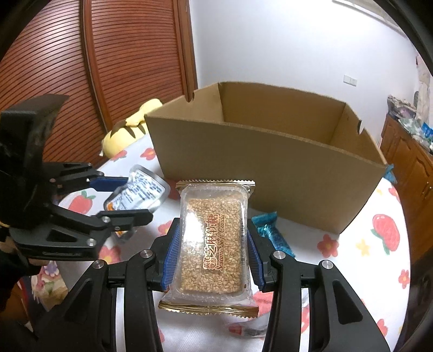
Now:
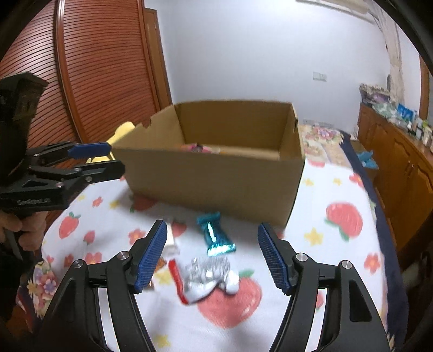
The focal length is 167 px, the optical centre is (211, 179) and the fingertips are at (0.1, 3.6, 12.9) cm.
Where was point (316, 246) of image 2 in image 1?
[364, 256]
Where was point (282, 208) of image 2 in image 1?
[347, 213]
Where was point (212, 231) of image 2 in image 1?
[270, 235]
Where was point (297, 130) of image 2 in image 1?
[364, 132]
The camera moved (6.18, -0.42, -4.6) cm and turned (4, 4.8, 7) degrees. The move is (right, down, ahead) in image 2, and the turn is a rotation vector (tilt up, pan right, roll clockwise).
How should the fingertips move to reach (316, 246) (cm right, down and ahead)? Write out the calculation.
In image 1: (364, 256)
Lens distortion: too large to triangulate
Depth ≈ 19.3 cm
Right of the camera ≈ 15.1 cm
Down from the camera ≈ 9.6 cm
Offset = (right, down, depth) - fingertips = (15.1, 9.6, 19.3) - (0.1, 3.6, 12.9) = (15.0, 6.0, 6.4) cm
Would the fingertips close on that exact spot? no
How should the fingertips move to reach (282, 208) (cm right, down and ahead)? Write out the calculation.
In image 1: (347, 213)
Lens distortion: too large to triangulate
Depth ≈ 20.3 cm
Right of the camera ≈ 9.2 cm
Down from the camera ≈ 3.7 cm
Offset = (right, down, depth) - fingertips = (9.2, 3.7, 20.3) - (0.1, 3.6, 12.9) = (9.1, 0.1, 7.4) cm
Would the fingertips close on that exact spot? no
